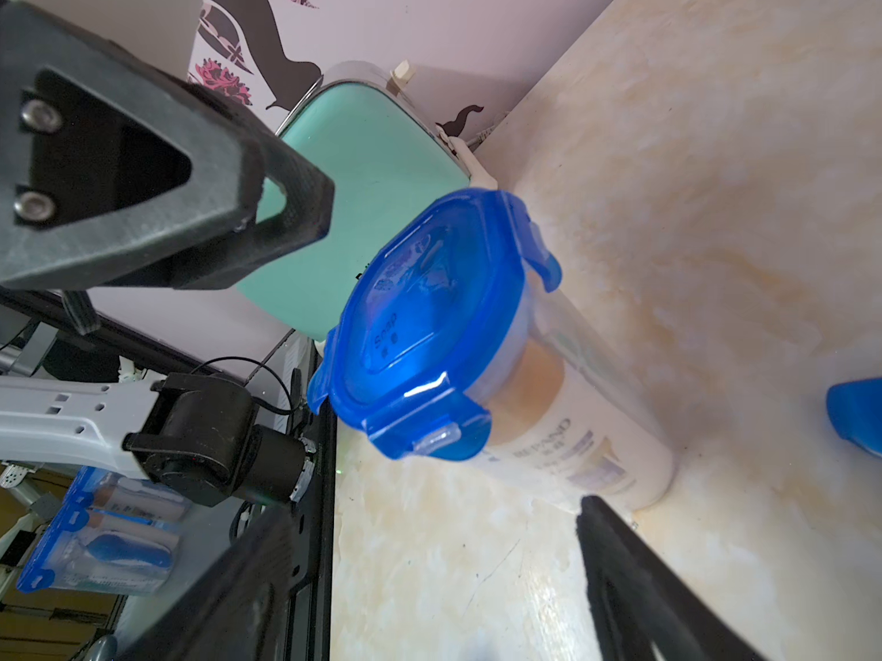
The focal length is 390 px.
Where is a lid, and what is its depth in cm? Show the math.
Position in the image: (415, 338)
Edges: (379, 449), (498, 191)
Apparent size = √((498 - 379)² + (449 - 191)²) = 284 px
Physical size ≈ 8.2 cm
Distance from the camera = focal length × physical size / apparent size = 390 × 8.2 / 284 = 11.3 cm
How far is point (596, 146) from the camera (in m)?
0.332
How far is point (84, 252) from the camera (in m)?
0.093
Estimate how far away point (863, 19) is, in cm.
21.8
